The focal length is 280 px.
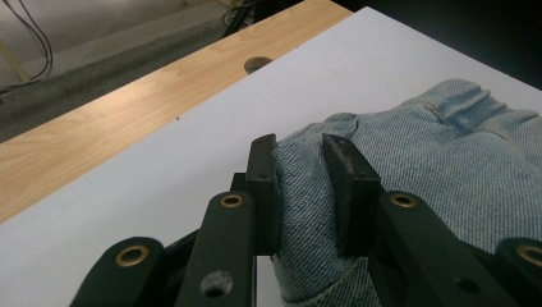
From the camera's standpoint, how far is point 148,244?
0.199ft

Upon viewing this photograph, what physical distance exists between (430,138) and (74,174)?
0.968 feet

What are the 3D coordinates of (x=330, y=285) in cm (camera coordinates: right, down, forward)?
(1.7, 3.7, 7.8)

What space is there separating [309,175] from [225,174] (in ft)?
0.564

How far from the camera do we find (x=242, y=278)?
0.162 ft

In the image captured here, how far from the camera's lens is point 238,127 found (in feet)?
0.960

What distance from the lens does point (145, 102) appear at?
32.6 cm

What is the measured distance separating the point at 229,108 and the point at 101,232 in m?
0.168

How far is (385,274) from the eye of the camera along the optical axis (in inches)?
2.58

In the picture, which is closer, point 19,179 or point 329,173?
point 329,173

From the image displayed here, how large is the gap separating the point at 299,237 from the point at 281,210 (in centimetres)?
1.1

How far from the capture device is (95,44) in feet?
4.623

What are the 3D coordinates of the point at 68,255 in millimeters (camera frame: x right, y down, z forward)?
(-150, 75, 204)

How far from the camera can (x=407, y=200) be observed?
69 millimetres

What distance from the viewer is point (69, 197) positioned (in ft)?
0.752

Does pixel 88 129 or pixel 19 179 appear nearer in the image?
pixel 19 179

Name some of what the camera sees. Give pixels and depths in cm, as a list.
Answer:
- denim (307, 192): 9.1 cm

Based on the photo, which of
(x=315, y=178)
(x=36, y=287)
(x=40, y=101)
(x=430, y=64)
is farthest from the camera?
(x=40, y=101)
